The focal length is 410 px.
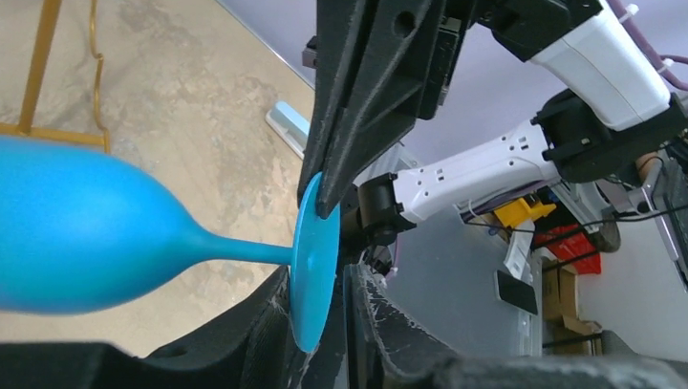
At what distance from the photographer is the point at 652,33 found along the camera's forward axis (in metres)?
0.61

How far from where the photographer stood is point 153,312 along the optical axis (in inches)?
17.91

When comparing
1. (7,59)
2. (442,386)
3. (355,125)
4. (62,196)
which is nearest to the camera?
(442,386)

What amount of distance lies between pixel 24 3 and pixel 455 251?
78.6 cm

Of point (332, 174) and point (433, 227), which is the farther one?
point (433, 227)

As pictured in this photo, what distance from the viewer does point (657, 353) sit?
2.19 meters

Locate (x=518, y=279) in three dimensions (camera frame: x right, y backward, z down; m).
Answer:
(0.399, -0.929, 0.195)

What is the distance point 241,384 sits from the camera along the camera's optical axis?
6.4 centimetres

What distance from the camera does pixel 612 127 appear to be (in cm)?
39.9

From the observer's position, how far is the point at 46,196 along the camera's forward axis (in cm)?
12.7

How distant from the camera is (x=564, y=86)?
671 millimetres

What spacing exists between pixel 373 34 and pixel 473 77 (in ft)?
2.01

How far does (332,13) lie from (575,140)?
37.3 cm

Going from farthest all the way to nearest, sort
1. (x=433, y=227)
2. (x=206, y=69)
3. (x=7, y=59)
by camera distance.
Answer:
(x=433, y=227) > (x=206, y=69) > (x=7, y=59)

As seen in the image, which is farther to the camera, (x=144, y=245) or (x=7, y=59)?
(x=7, y=59)

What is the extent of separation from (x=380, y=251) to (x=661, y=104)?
42.0 centimetres

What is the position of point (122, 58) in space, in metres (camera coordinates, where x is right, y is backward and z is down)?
(-0.302, -0.564, -0.185)

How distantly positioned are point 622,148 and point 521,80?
0.32 meters

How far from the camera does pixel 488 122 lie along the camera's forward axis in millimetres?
771

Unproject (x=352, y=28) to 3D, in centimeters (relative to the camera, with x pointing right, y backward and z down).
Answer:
(0.3, -16.0, -6.4)

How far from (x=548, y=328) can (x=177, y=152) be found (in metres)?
2.57

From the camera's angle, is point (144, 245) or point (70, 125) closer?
point (144, 245)

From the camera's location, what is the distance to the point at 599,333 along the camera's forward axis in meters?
2.10
